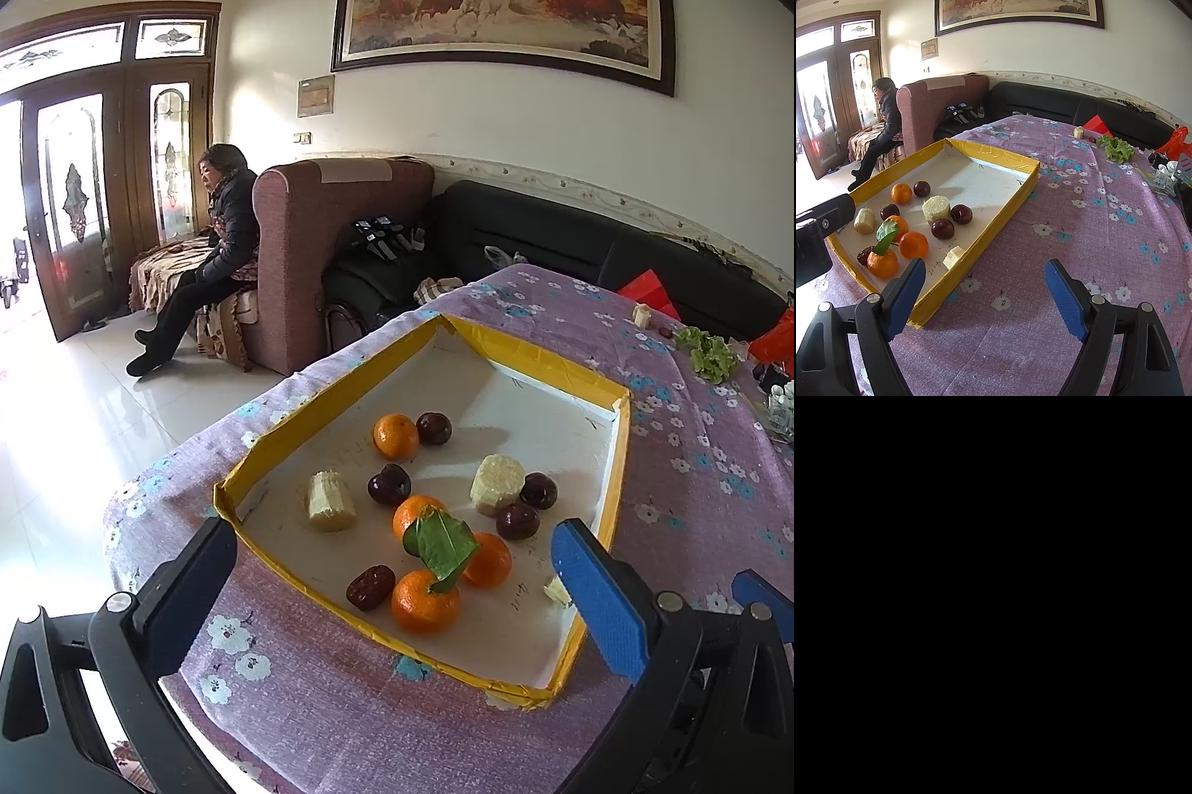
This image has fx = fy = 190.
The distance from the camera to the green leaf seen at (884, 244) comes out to 169 millimetres.
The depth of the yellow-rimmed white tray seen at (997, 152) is 366 millimetres.
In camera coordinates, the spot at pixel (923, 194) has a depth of 294 millimetres.
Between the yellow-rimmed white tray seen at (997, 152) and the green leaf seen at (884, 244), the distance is 270 millimetres.
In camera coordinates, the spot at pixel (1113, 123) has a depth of 1171 millimetres.
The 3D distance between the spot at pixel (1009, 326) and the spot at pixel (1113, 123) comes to 1557 millimetres.
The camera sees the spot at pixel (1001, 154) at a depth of 363 millimetres.
